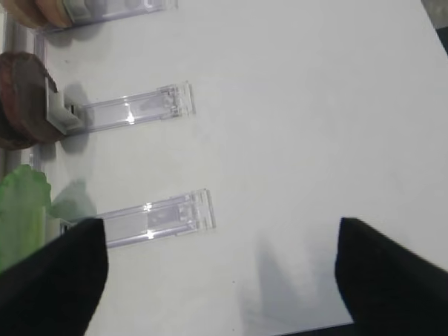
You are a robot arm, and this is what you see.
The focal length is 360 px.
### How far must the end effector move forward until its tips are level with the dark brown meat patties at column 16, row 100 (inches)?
7.9in forward.

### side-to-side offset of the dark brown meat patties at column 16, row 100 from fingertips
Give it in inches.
I'd say 6.7in left.

